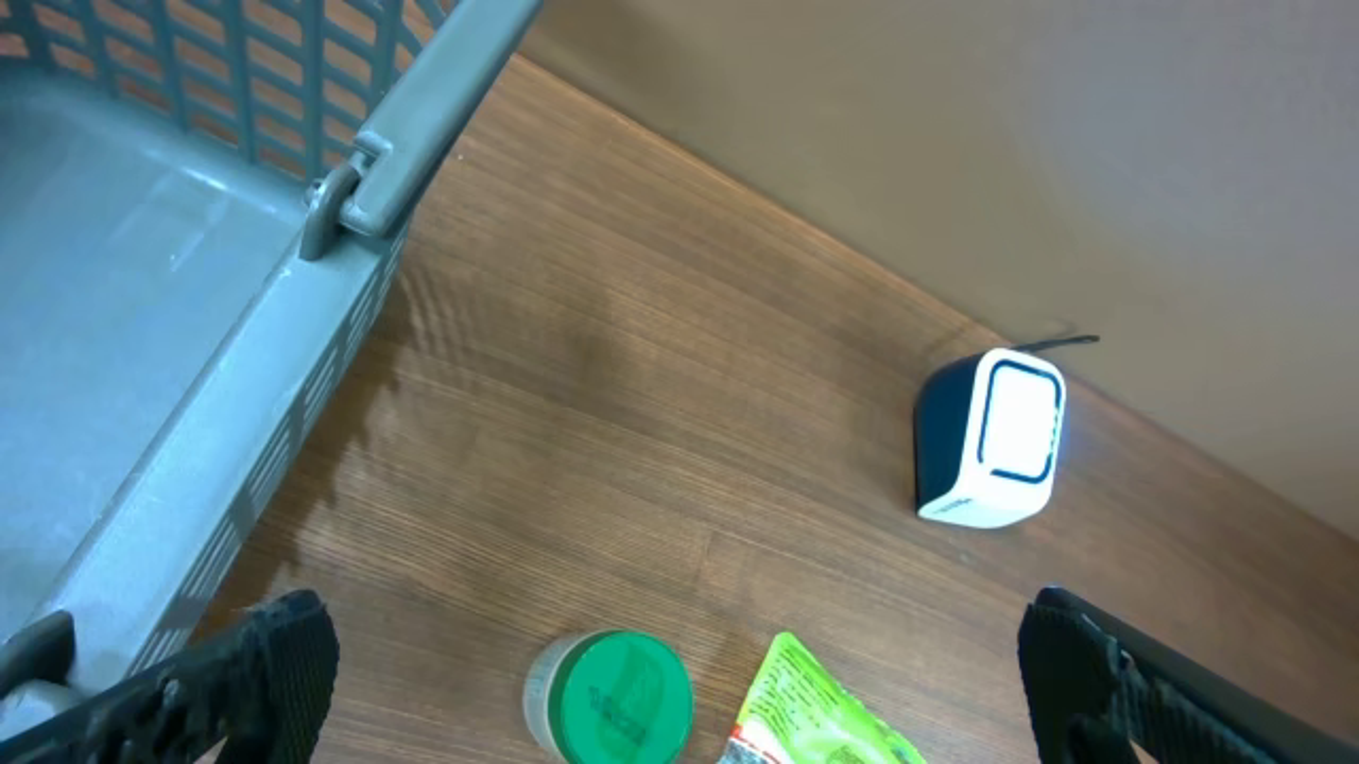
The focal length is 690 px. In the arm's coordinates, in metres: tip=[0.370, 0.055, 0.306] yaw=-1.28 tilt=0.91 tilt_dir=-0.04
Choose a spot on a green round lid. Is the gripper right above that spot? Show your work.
Green round lid: pixel (621, 699)
Going straight down, the gripper lands at: (444, 650)
Error right in the picture ~ 0.074 m
Error up in the picture ~ -0.020 m
Picture right, in the arm's axes = (cos(yaw), sin(yaw)) = (cos(-1.28), sin(-1.28)) = (0.287, -0.958)
Picture up, in the arm's axes = (-sin(yaw), cos(yaw)) = (0.958, 0.287)
Move = error right * picture right + error up * picture up = 0.074 * (0.287, -0.958) + (-0.020) * (0.958, 0.287) = (0.002, -0.077) m
Target = tip + move = (0.370, 0.055) + (0.002, -0.077) = (0.372, -0.022) m
Length of the move = sqrt(0.002**2 + (-0.077)**2) = 0.077 m
Lined up (within 0.02 m)? 0.077 >= 0.02, so no
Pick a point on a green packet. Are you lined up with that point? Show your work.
Green packet: pixel (803, 722)
Going straight down, the gripper lands at: (444, 650)
Error right in the picture ~ 0.211 m
Error up in the picture ~ -0.037 m
Picture right, in the arm's axes = (cos(yaw), sin(yaw)) = (cos(-1.28), sin(-1.28)) = (0.287, -0.958)
Picture up, in the arm's axes = (-sin(yaw), cos(yaw)) = (0.958, 0.287)
Move = error right * picture right + error up * picture up = 0.211 * (0.287, -0.958) + (-0.037) * (0.958, 0.287) = (0.025, -0.213) m
Target = tip + move = (0.370, 0.055) + (0.025, -0.213) = (0.395, -0.158) m
Length of the move = sqrt(0.025**2 + (-0.213)**2) = 0.214 m
Lined up (within 0.02 m)? 0.214 >= 0.02, so no
